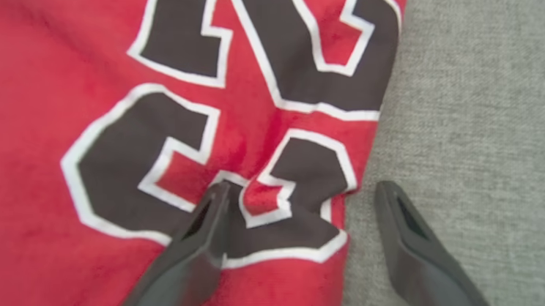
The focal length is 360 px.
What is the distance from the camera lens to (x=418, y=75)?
0.112 metres

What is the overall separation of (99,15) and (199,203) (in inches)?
2.73

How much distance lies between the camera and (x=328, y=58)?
106mm

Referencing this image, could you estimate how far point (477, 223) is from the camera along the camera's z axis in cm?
8.7

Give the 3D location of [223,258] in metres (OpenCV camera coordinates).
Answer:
(-0.012, 0.026, 0.091)

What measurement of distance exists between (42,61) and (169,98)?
0.159 ft

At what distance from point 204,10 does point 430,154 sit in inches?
3.05

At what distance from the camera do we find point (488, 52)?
11.1 centimetres

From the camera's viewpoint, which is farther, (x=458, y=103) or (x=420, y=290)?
(x=458, y=103)

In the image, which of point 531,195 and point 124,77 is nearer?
point 531,195

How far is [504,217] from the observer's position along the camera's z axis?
0.285ft

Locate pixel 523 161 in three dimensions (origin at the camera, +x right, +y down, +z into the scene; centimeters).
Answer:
(6.6, 0.2, 9.2)

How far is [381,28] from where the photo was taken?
10.5 cm

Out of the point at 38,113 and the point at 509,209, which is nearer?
the point at 509,209

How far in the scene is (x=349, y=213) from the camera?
96 mm

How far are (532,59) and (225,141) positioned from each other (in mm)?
96

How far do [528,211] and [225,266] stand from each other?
77 mm

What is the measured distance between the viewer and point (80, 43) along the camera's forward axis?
117mm

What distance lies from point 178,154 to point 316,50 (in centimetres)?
5.0

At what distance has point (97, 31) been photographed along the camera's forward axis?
115 mm

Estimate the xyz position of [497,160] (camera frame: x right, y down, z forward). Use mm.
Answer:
(60, 2, 94)
